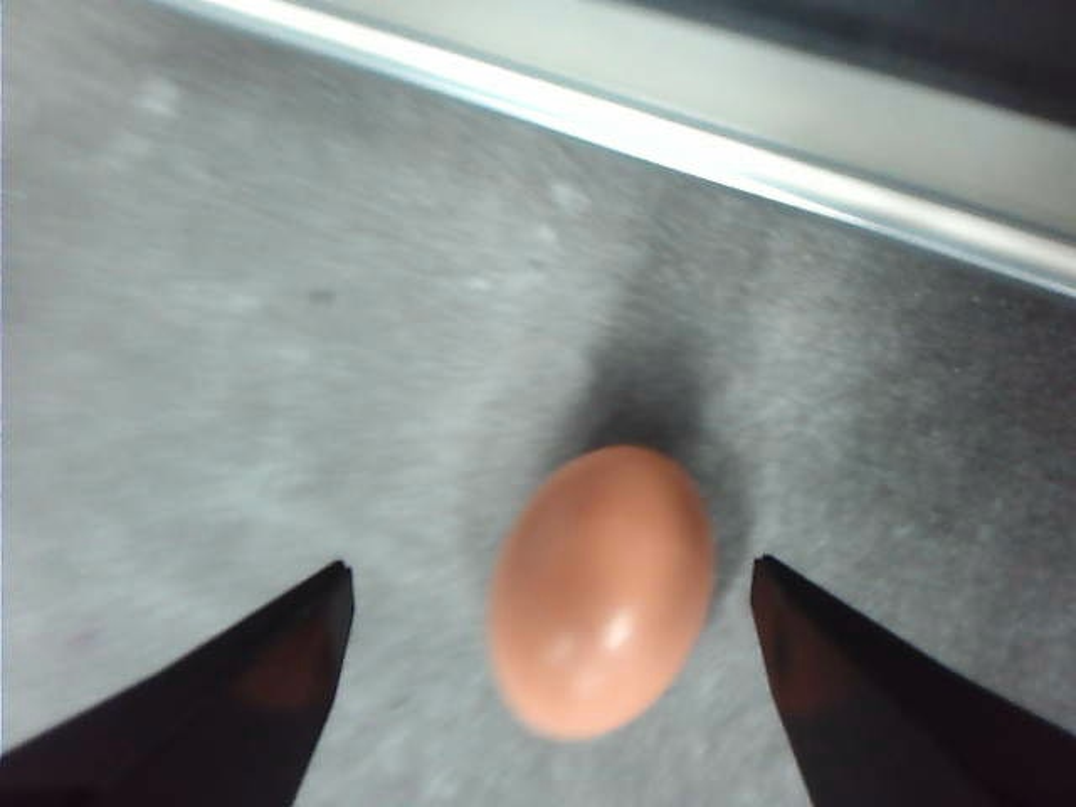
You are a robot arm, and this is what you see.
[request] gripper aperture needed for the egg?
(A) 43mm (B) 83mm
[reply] (A)
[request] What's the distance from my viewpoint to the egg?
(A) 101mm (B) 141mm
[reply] (B)
